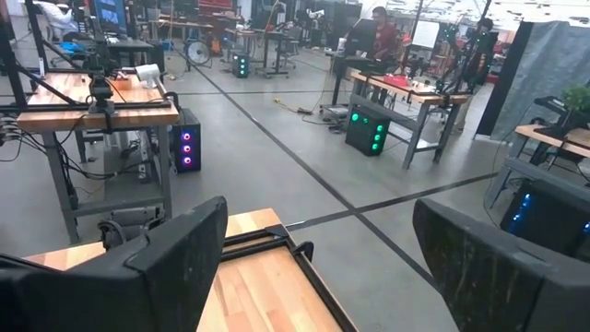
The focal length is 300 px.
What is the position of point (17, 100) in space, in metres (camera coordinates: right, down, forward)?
(-1.525, -0.351, 1.623)

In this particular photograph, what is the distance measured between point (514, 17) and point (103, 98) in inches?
216.32

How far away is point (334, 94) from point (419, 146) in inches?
69.53

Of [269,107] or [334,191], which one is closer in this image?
[334,191]

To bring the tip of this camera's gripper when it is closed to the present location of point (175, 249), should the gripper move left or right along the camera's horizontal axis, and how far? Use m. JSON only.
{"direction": "left", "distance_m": 0.038}

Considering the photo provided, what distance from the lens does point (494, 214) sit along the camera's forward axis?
2.722 metres

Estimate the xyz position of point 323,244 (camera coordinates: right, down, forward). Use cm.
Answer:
(21.2, 58.8, 216.2)

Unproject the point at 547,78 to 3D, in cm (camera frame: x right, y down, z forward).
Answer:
(323.4, -108.4, 376.0)

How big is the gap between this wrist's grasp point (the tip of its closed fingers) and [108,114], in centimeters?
193.2

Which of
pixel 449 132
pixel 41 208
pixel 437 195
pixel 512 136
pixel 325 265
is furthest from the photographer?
pixel 512 136

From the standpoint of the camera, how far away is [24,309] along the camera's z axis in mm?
35

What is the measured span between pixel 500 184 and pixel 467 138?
76.06 inches

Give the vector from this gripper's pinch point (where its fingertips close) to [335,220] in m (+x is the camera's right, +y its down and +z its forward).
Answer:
(0.325, 0.446, 2.319)

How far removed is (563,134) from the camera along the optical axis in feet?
7.538

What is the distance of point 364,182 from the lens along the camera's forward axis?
3024mm

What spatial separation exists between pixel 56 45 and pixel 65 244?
1.890 m

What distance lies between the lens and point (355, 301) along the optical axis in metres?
1.760

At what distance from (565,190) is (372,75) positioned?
2276 millimetres

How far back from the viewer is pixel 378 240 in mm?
2266

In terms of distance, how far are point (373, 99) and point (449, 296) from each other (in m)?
3.956

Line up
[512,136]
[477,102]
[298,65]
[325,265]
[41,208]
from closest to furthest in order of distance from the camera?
[325,265], [41,208], [512,136], [477,102], [298,65]

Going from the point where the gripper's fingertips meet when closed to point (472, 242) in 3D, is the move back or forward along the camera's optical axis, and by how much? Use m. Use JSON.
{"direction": "back", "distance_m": 0.033}

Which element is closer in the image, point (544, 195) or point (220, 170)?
point (544, 195)

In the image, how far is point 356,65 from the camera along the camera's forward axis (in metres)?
4.124

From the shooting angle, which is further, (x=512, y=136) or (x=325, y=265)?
(x=512, y=136)

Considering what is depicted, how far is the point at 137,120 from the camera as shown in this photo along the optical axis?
1768mm

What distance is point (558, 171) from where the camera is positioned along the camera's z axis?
2.600m
